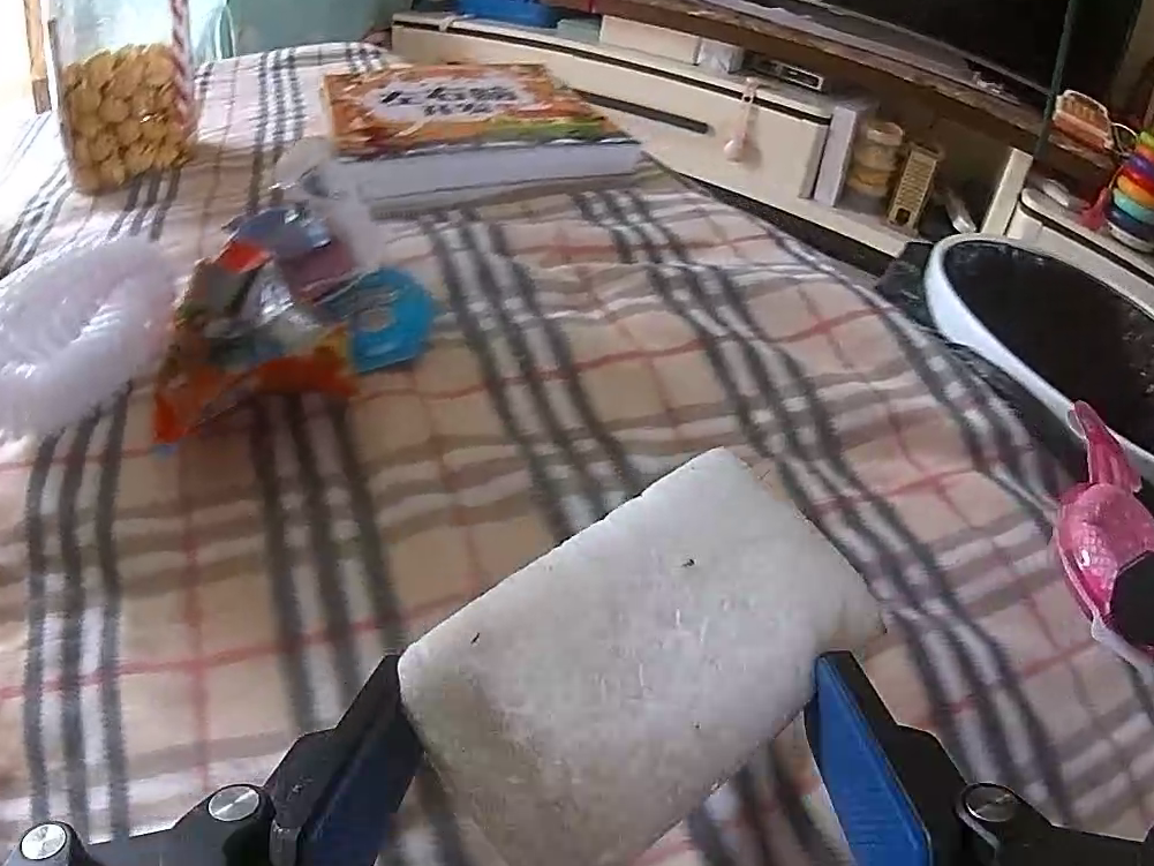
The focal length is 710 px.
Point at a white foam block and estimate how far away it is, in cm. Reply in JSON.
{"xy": [633, 657], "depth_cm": 11.0}
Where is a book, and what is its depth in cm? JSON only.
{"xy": [474, 123], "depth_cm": 34.8}
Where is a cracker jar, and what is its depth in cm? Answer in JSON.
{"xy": [122, 70], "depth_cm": 28.5}
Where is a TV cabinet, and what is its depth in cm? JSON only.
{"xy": [760, 106], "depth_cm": 126.8}
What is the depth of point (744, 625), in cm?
11.5
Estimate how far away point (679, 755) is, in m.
0.103
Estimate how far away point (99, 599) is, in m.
0.157
